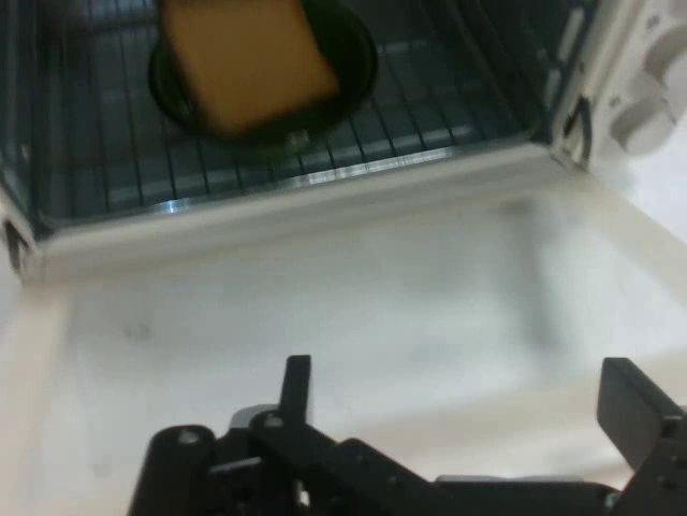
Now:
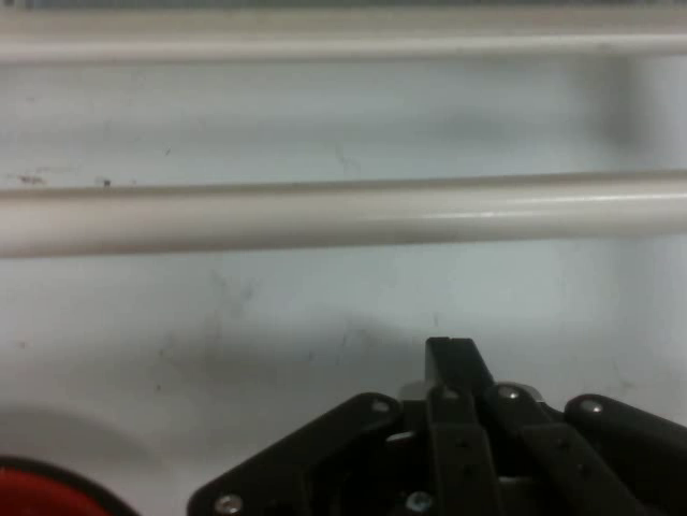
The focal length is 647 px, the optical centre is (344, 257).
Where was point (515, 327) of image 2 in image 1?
out of view
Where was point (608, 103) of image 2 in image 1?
[527, 313]
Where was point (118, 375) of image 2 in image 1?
out of view
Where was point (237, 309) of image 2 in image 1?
out of view
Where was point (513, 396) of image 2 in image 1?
on the gripper
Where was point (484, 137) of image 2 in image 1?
[441, 362]
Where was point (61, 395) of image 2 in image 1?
out of view
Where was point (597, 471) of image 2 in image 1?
on the gripper
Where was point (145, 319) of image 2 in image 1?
out of view
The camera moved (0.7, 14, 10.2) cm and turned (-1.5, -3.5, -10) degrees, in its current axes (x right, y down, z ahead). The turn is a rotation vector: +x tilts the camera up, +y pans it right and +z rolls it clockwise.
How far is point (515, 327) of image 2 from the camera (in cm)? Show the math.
Same point in image 1: out of view, so can't triangulate
Estimated depth ≈ 29.6 cm
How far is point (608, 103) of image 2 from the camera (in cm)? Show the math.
Same point in image 1: (527, 313)
Lens distortion: small
Without the rotation = (527, 313) rotated by (1.5, 3.5, 10) degrees = (558, 332)
Parallax in y = 332 - 103 = 229 px
Pixels from centre = 332 - 257 = 75 px
Depth = (focal length × move down - pixels from centre × move ahead) / parallax = (647 × 14 - 75 × 10.2) / 229 = (9058 - 765) / 229 = 8293 / 229 = 36.2 cm
